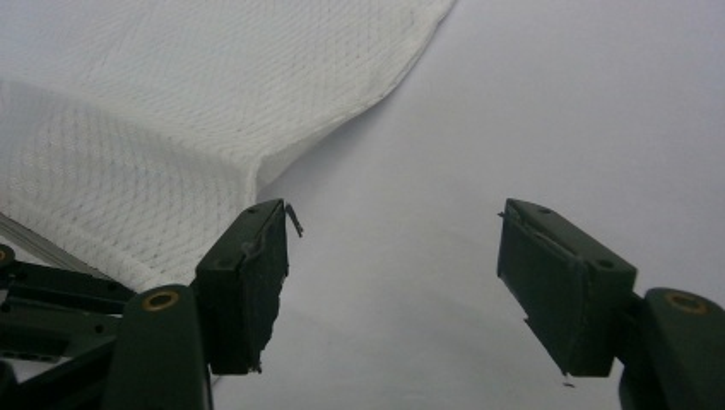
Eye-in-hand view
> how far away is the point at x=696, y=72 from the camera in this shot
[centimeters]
~19.2 cm
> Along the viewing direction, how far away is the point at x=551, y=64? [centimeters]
~20.4 cm
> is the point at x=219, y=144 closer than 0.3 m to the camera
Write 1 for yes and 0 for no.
1
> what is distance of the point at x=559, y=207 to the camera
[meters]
~0.168 m
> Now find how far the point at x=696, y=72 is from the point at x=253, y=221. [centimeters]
~23.6 cm
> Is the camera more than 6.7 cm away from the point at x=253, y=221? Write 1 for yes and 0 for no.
1
